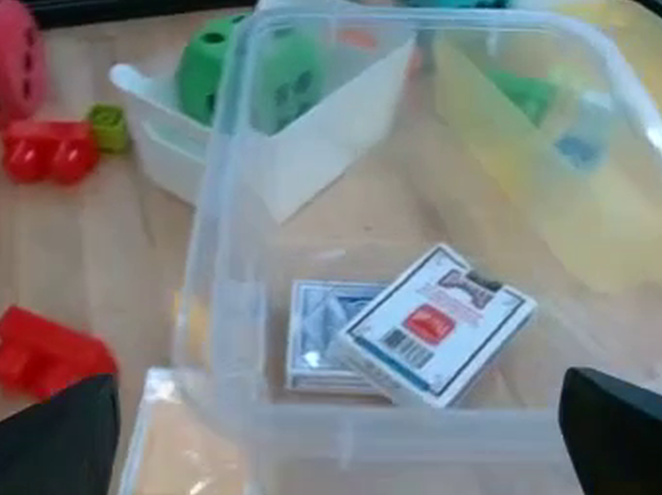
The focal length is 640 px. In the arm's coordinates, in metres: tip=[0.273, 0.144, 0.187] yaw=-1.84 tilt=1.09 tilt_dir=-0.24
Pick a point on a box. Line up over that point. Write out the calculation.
Box: at (455, 226)
Spot straight below the gripper: below the image
Offset right in the image ≈ 0.086 m
Offset up in the image ≈ 0.272 m
Image right, in the arm's axes = (cos(yaw), sin(yaw)) = (cos(-1.84), sin(-1.84)) = (-0.266, -0.964)
Image up, in the arm's axes = (-sin(yaw), cos(yaw)) = (0.964, -0.266)
Move = offset right × image right + offset up × image up = 0.086 × (-0.266, -0.964) + 0.272 × (0.964, -0.266) = (0.239, -0.155) m
Goal = tip + move = (0.273, 0.144) + (0.239, -0.155) = (0.512, -0.011) m
Length of the move = √(0.239² + (-0.155)²) = 0.285 m
Lined up already (within 0.02 m)? 0.285 ≥ 0.02, so no
